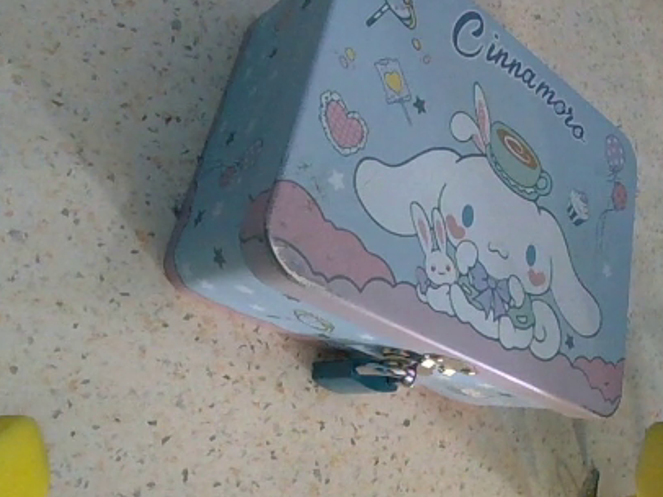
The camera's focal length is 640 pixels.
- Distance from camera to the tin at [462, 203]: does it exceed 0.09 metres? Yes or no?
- Yes
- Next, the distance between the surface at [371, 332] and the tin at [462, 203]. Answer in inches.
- 2.1 inches
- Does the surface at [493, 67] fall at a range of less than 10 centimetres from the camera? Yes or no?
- No
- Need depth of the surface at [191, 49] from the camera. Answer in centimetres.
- 24.6 centimetres
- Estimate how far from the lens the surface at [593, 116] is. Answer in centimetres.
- 27.3 centimetres
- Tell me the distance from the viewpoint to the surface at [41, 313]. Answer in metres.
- 0.200 metres
